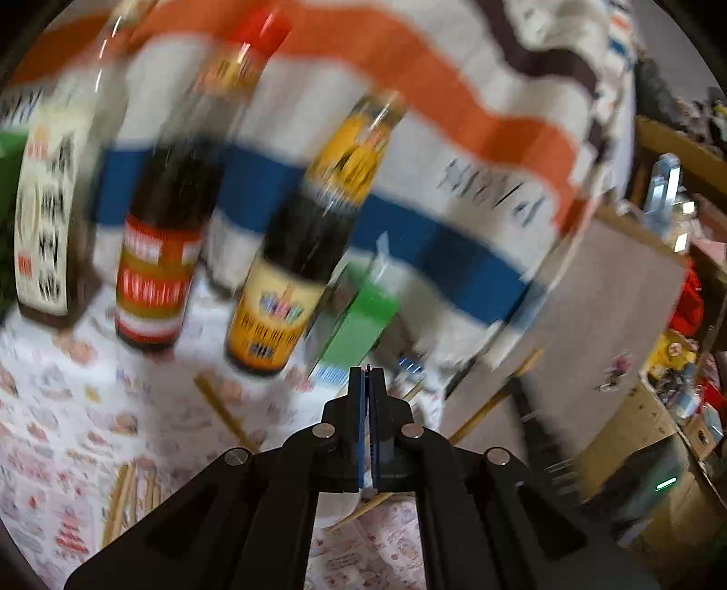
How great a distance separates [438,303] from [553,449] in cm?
16.5

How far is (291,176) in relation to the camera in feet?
0.588

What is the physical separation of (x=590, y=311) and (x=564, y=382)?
3.61 inches

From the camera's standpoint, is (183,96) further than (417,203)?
No

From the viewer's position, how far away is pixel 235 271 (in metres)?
0.208

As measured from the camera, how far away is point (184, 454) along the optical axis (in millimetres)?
208

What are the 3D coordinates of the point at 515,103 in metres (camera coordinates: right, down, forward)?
(0.158, -0.206, 0.200)

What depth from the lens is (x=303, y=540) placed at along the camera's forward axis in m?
0.042

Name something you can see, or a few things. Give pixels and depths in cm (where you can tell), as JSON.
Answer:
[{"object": "green carton", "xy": [359, 327], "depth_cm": 24.8}, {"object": "long stick", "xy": [493, 402]}, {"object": "striped cloth", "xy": [455, 136], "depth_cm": 23.6}]

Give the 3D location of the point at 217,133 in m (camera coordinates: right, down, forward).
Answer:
(-0.091, -0.108, 0.136)

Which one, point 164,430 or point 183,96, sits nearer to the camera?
point 183,96

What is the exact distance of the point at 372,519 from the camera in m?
0.277

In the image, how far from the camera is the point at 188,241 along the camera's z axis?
0.157m

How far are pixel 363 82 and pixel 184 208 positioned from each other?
152 millimetres

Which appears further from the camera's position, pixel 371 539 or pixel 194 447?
pixel 371 539

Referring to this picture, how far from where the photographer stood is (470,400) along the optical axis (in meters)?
0.355

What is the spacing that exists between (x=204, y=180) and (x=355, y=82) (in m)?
0.125

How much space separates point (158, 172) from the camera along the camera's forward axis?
12.3 cm
